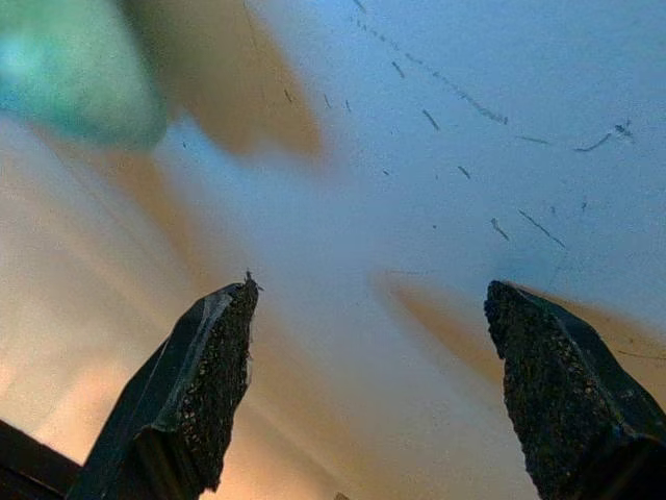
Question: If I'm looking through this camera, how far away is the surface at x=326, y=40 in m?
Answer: Approximately 0.097 m.

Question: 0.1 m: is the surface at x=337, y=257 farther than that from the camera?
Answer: yes

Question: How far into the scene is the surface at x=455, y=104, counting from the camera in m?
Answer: Roughly 0.091 m from the viewpoint.

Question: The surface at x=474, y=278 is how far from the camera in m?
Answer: It's 0.121 m away.

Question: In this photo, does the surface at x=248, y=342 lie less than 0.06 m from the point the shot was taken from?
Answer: no

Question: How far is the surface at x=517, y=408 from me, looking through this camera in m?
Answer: 0.096 m.

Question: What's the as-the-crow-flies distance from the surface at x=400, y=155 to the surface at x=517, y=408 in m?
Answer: Approximately 0.066 m.

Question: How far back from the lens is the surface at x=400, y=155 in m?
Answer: 0.108 m from the camera.

